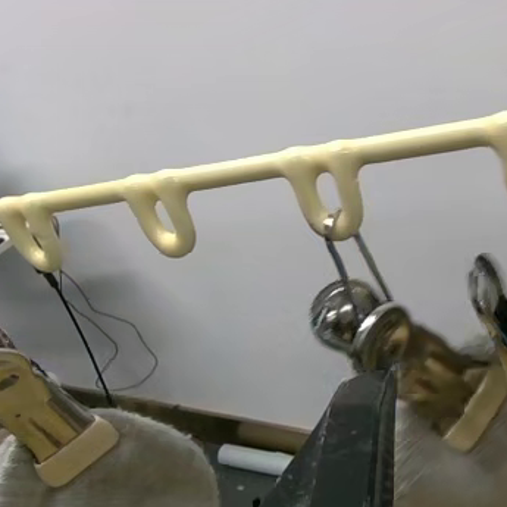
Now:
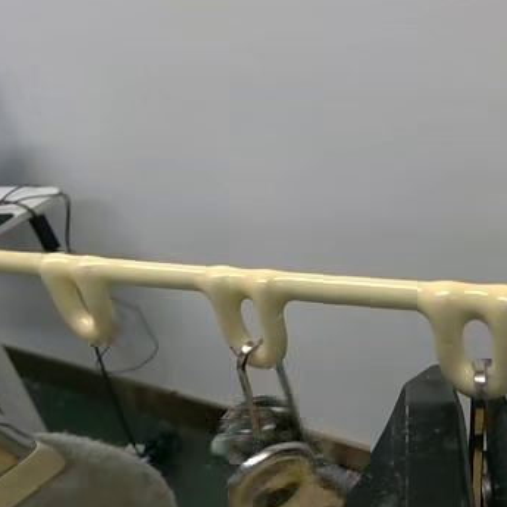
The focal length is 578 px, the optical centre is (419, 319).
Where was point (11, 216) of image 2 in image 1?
[2, 240]
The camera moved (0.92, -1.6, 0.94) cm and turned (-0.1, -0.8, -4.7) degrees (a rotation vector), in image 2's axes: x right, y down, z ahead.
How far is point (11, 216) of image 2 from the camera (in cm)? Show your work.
Same point in image 1: (2, 240)
Lens distortion: too large to triangulate
Depth by eye ≈ 87.4 cm
